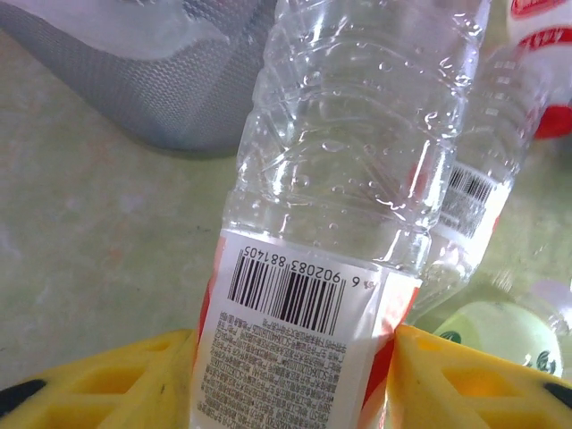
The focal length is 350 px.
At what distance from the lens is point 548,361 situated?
187 mm

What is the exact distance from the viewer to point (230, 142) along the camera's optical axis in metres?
0.27

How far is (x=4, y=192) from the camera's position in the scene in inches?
11.10

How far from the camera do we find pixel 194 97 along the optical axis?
0.20 m

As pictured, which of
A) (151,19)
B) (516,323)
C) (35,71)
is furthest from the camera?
(35,71)

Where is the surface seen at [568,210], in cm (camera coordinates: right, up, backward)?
(21.9, 0.3, -26.9)

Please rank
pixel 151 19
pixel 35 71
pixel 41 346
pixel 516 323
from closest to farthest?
pixel 151 19 → pixel 516 323 → pixel 41 346 → pixel 35 71

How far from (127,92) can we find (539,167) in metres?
0.30

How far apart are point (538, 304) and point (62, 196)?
34.9 centimetres

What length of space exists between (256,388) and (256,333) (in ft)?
0.04

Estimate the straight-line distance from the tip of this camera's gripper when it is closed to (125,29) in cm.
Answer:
10.4

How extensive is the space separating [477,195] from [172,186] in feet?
0.72

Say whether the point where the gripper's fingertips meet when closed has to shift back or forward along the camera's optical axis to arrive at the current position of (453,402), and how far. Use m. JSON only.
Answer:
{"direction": "back", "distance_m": 0.038}

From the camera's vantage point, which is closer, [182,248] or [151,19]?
[151,19]

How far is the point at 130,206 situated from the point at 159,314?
0.288 ft

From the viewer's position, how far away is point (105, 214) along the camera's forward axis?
0.905 feet

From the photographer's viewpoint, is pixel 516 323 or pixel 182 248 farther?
pixel 182 248

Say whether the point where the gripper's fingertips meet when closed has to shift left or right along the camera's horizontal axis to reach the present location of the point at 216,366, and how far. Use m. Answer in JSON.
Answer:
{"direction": "left", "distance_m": 0.018}

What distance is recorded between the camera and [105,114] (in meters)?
0.25

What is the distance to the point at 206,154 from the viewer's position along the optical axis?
287 millimetres

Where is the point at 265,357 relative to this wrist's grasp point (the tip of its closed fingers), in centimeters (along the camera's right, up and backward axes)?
(-0.6, -0.4, 1.3)

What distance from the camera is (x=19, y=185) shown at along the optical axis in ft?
0.93

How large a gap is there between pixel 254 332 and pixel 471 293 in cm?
22.5

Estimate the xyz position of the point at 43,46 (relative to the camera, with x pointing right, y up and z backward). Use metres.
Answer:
(-0.121, 0.084, -0.174)

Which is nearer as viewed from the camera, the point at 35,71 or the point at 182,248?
the point at 182,248

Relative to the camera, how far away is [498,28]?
1.026 ft

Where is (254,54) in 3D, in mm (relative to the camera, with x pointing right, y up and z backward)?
(-17, 83, -182)
